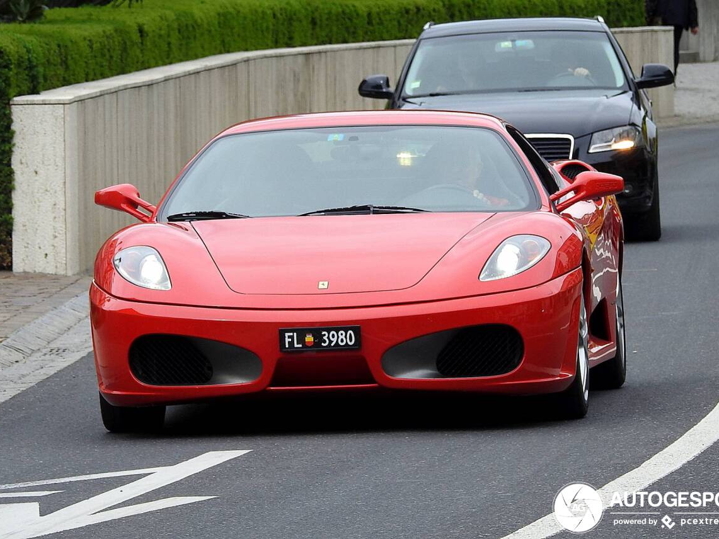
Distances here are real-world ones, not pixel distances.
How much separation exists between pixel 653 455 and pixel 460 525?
216cm

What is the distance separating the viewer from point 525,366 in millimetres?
13649

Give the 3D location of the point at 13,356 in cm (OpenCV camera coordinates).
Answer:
(-193, 48, 1948)

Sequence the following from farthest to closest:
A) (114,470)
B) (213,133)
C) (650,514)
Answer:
(213,133) > (114,470) > (650,514)

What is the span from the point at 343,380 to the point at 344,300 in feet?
1.05

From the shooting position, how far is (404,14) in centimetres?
5385

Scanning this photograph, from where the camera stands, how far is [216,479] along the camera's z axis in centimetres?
1219

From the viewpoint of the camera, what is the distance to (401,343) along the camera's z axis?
13432 millimetres

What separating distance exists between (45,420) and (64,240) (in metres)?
10.0

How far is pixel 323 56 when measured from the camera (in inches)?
1848

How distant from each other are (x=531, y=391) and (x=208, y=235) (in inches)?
63.4

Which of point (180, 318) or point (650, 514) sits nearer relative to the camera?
point (650, 514)

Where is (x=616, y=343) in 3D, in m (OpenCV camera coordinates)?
(1.18, 0.34, 16.02)

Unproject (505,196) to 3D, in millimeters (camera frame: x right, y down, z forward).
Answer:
(642, -322, 15353)

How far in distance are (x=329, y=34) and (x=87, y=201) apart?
932 inches

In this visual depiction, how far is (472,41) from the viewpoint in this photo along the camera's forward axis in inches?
1170

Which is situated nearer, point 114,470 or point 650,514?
point 650,514

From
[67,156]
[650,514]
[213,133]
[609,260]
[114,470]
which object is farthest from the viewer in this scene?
[213,133]

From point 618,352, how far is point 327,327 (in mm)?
3028

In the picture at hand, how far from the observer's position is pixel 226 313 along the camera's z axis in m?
13.5

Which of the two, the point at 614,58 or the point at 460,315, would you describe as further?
the point at 614,58

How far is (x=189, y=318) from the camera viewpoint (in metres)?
13.6

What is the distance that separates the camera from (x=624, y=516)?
35.0 feet
